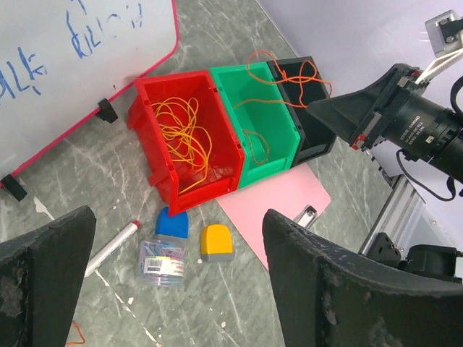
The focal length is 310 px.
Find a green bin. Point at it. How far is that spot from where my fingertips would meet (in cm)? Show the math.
Where the fingertips would meet: at (177, 212), depth ~ 14.9 cm
Green bin: at (257, 118), depth ~ 55.7 cm
Ahead = object depth - fingertip depth = 55.7 - 14.9 = 40.8 cm
Right of the fingertips ~ 12.7 cm
Down from the fingertips ~ -11.8 cm
Distance = sqrt(ahead**2 + right**2 + down**2) = sqrt(40.8**2 + 12.7**2 + (-11.8)**2) = 44.3 cm
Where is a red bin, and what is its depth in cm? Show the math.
Location: (185, 86)
Edges: (158, 76), (209, 199)
Span in pixels = sqrt((209 - 158)**2 + (199 - 76)**2) = 133 px
Actual span ~ 18.4 cm
Distance from the camera = focal length * actual span / span in pixels = 310 * 18.4 / 133 = 42.9 cm
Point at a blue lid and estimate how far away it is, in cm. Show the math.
Location: (172, 225)
Edges: (157, 220), (188, 224)
Span in pixels = sqrt((188 - 157)**2 + (224 - 220)**2) = 31 px
Actual span ~ 4.4 cm
Distance from the camera = focal length * actual span / span in pixels = 310 * 4.4 / 31 = 44.0 cm
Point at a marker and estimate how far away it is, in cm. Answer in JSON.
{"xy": [128, 231], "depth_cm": 41.1}
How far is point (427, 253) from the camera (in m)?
0.498
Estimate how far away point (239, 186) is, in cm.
47.8
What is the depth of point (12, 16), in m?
0.286
